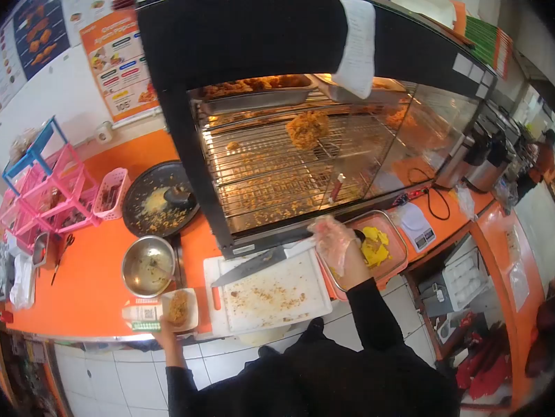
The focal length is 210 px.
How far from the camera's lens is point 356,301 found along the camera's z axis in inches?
15.71

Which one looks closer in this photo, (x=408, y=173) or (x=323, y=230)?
(x=323, y=230)

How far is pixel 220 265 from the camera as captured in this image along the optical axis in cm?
61.5

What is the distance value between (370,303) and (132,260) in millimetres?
722

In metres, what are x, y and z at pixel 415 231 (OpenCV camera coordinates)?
(0.524, 0.087, 0.683)

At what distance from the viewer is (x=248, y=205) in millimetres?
597

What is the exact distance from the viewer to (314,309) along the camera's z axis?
558 millimetres

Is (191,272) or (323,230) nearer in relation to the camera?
(323,230)

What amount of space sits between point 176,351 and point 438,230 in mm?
1054

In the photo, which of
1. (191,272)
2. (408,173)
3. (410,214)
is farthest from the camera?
(408,173)

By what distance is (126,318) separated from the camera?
0.435 m

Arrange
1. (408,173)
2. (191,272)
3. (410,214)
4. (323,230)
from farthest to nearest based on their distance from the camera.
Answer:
(408,173) → (410,214) → (191,272) → (323,230)

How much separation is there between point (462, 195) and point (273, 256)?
101.3 cm

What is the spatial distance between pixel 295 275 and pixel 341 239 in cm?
24.3

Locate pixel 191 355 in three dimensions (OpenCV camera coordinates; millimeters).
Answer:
(-570, 989, 1101)

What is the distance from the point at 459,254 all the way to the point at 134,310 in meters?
1.757

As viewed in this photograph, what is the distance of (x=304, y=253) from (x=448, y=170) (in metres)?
0.799

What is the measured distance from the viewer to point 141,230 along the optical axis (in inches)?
24.70

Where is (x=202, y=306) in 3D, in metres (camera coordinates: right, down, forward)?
(-0.220, 0.288, 0.554)

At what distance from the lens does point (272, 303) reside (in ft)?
1.833

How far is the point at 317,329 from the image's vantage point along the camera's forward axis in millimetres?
1249

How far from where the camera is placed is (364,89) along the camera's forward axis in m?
0.225

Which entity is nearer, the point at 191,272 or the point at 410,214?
the point at 191,272
